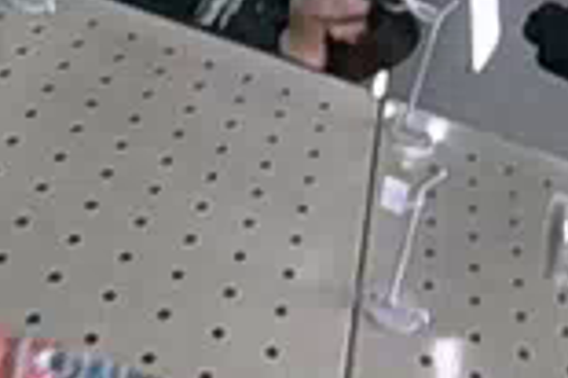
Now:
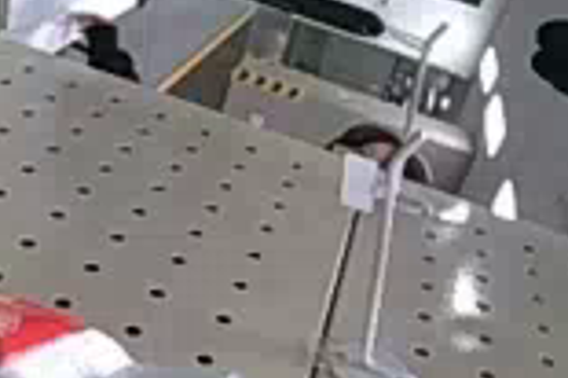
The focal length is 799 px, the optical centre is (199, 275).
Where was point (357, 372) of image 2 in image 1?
[385, 310]
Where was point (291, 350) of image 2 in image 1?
[337, 293]
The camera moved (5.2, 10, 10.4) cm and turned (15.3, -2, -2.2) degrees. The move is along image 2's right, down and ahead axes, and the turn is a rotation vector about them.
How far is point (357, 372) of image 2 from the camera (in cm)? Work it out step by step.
Match in image 1: (385, 310)
Lens distortion: small
Corrected for the turn = (385, 310) rotated by (-15.3, 2, 2.2) degrees = (419, 541)
Parallax in y = 541 - 372 = 169 px
Pixels from centre = 541 - 275 = 266 px
Depth = (focal length * move down - pixels from centre * move ahead) / parallax = (799 * 10 - 266 * 10.4) / 169 = (7990 - 2766.4) / 169 = 5223.6 / 169 = 30.9 cm
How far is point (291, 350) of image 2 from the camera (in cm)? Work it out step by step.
Match in image 1: (337, 293)
Lens distortion: small
Corrected for the turn = (337, 293) rotated by (-15.3, 2, 2.2) degrees = (368, 520)
Parallax in y = 520 - 350 = 170 px
Pixels from centre = 520 - 275 = 245 px
Depth = (focal length * move down - pixels from centre * move ahead) / parallax = (799 * 10 - 245 * 10.4) / 170 = (7990 - 2548) / 170 = 5442 / 170 = 32.0 cm
